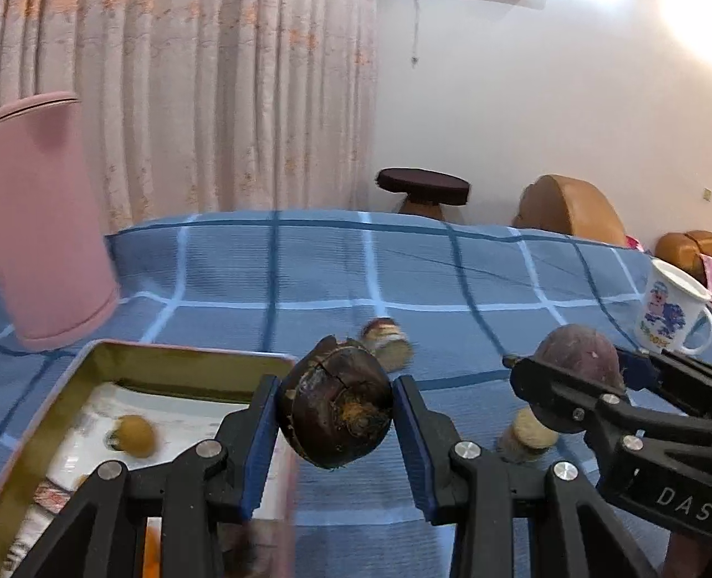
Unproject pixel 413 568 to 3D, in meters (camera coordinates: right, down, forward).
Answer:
(0.031, 0.136, 0.124)

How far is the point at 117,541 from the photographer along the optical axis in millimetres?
40

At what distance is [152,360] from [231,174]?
1.249 m

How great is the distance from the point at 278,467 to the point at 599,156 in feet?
9.407

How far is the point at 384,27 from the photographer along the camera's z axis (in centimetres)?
199.5

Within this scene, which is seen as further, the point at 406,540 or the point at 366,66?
the point at 366,66

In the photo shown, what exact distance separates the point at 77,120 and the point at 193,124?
37.36 inches

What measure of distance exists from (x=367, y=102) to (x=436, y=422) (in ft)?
8.184

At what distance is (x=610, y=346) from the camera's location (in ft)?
0.394

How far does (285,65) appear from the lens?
1.330 meters

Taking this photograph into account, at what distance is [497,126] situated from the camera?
85.01 inches

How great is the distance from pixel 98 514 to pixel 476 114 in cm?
268.2

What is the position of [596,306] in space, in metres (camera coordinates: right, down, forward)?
(0.318, 0.021, 0.368)

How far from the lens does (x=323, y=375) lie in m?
0.103

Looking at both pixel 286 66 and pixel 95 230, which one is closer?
pixel 95 230

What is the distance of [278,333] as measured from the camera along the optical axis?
0.939ft

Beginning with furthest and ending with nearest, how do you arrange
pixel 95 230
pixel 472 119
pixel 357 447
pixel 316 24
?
pixel 472 119, pixel 316 24, pixel 95 230, pixel 357 447

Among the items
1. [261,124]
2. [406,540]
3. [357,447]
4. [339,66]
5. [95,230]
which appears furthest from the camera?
[339,66]

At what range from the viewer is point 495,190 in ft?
7.785

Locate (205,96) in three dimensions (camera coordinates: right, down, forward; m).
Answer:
(-0.533, -0.707, 1.004)

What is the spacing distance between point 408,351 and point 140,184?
1029 mm

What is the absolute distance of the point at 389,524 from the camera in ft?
0.482

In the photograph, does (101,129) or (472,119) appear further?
(472,119)
